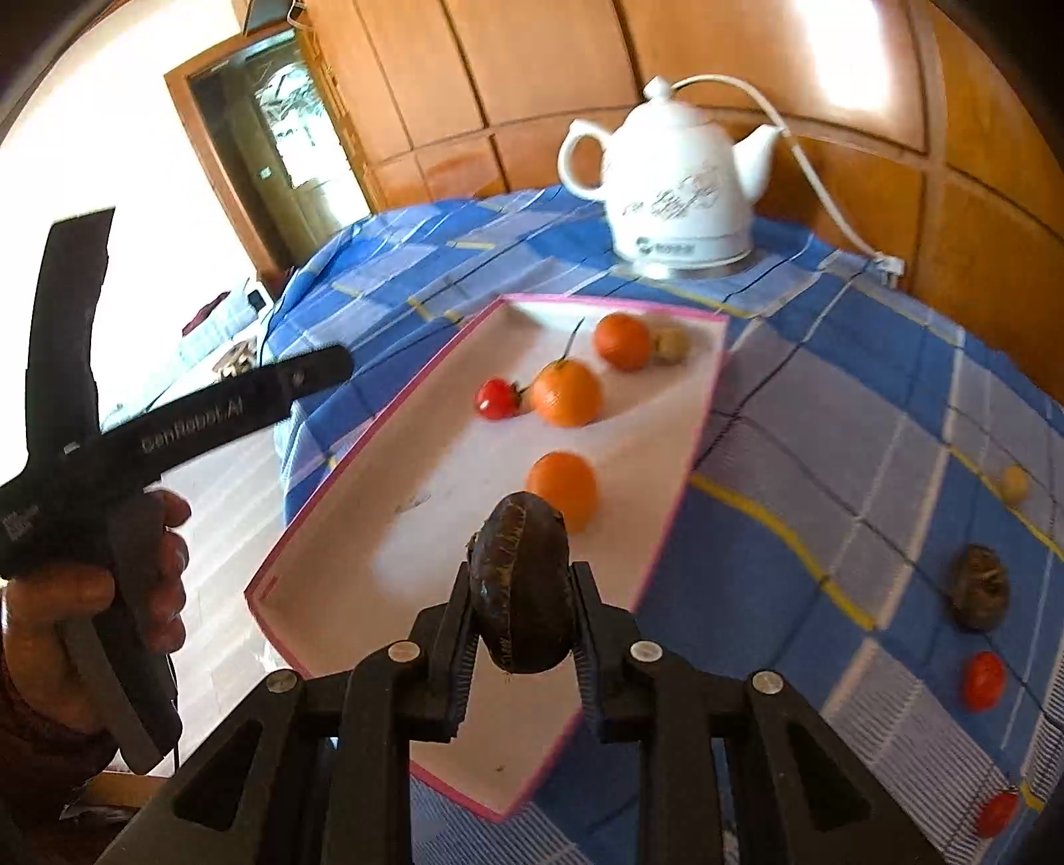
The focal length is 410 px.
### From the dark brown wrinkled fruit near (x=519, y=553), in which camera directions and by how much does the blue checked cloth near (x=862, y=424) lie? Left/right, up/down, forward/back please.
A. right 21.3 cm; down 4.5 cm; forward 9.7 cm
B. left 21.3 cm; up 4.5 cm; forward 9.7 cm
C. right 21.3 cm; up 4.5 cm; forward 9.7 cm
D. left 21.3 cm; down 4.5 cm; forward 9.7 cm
C.

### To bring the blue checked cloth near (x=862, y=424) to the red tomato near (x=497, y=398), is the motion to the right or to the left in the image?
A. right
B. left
B.

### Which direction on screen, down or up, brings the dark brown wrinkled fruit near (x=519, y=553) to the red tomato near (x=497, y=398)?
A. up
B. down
A.

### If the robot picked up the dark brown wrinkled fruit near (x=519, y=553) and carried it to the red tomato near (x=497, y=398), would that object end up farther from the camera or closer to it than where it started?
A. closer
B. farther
B.

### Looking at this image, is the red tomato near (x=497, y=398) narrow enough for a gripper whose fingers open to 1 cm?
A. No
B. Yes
A.

